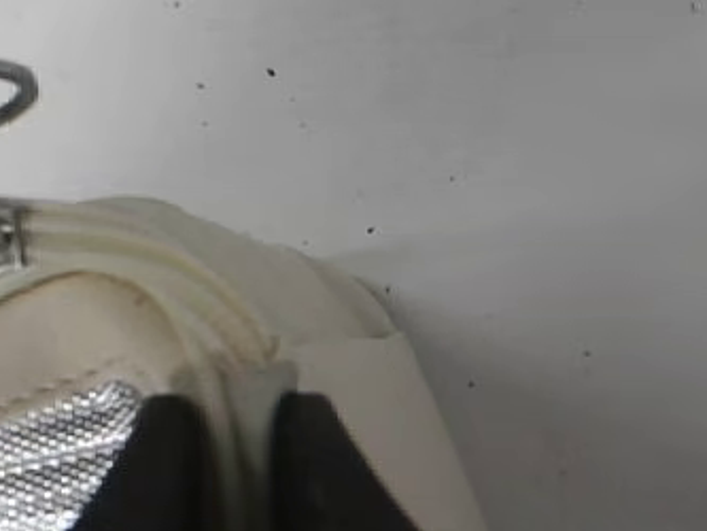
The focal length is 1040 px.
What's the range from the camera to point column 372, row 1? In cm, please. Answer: 24.1
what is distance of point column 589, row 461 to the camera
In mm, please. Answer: 228
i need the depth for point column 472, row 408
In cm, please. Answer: 23.4
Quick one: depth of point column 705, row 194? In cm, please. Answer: 22.4
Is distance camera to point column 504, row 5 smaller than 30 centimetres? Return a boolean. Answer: True
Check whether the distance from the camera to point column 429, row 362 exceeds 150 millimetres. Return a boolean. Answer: True
